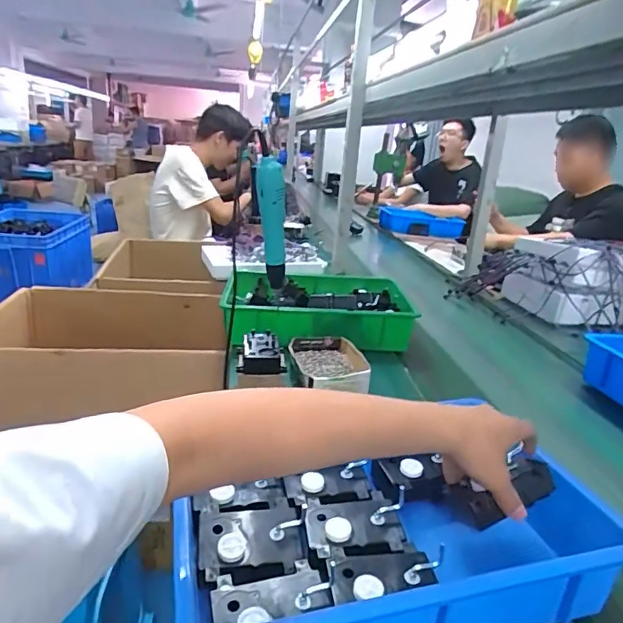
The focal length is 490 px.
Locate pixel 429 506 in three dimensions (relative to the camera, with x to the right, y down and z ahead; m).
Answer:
(0.142, 0.234, 0.593)

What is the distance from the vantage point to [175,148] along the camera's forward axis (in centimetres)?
232.9

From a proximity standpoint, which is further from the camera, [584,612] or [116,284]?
[116,284]

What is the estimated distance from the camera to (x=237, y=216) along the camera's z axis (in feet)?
7.25

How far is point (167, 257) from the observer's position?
1.76 metres

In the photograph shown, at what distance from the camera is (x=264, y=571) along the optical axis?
18.04 inches

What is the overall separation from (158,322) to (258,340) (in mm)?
683

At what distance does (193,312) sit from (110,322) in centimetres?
24.2

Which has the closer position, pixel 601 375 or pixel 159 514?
pixel 601 375

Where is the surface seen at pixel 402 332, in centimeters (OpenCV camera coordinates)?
(19.5, 4.4, 105.8)

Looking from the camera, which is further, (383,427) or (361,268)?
(361,268)

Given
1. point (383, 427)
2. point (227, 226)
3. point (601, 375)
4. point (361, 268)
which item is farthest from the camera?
point (227, 226)

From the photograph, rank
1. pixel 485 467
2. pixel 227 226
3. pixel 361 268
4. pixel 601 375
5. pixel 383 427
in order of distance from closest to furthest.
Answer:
1. pixel 383 427
2. pixel 485 467
3. pixel 601 375
4. pixel 361 268
5. pixel 227 226

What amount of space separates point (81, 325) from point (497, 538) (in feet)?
4.14

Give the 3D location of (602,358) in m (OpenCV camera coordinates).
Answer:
(0.572, 0.093, 0.969)

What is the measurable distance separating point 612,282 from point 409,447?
1.22 metres

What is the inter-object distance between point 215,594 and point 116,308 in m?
1.17

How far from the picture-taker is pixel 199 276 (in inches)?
59.19

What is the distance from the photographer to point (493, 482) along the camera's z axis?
492 millimetres

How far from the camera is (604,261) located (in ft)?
4.55

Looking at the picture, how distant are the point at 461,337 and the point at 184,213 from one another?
1331mm

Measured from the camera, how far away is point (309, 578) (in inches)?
17.66

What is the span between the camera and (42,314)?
1.42 meters
